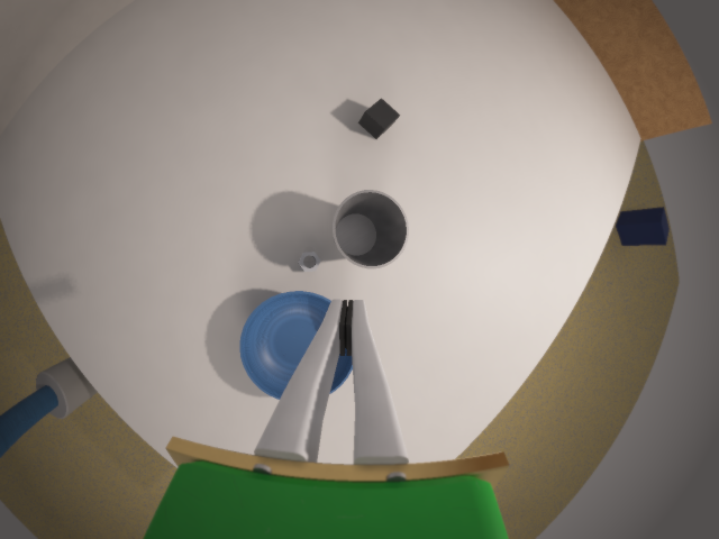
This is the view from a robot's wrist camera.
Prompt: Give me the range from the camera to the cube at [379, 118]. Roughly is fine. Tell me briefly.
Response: Looks like 14 inches.

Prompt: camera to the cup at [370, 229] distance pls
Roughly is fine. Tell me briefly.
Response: About 16 inches from the camera.

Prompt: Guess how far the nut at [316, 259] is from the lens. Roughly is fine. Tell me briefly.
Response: The depth is 15 inches.

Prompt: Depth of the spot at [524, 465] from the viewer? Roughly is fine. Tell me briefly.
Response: It's 70 inches away.

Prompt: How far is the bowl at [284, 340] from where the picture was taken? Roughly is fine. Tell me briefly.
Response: The depth is 15 inches.

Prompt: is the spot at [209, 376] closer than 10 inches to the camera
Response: no

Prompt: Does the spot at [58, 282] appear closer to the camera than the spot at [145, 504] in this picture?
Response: yes

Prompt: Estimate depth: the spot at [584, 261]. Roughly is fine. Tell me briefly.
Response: The depth is 21 inches.

